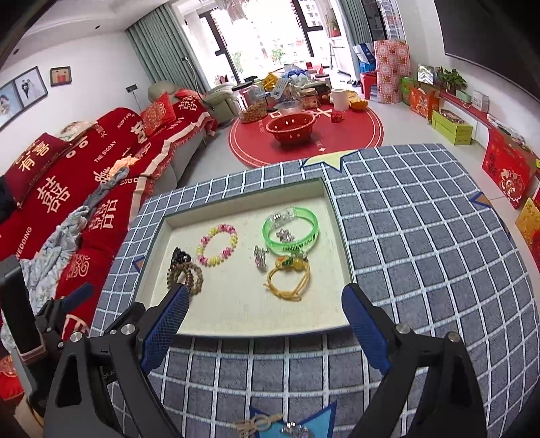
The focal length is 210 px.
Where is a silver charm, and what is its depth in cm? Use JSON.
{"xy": [259, 253], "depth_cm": 26.3}
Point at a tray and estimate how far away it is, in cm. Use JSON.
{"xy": [233, 306], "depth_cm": 23.6}
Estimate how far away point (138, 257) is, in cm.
36.2
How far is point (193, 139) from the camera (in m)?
1.698
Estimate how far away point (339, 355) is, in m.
0.167
